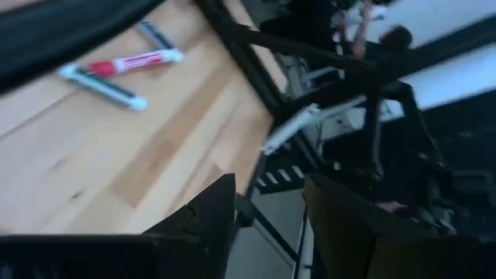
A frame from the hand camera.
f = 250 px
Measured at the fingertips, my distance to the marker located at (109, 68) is 267 millimetres.
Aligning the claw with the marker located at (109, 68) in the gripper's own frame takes 172 millimetres to the left and 37 millimetres up.
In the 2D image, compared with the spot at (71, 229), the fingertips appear higher.
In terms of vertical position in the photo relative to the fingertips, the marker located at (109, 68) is further up.
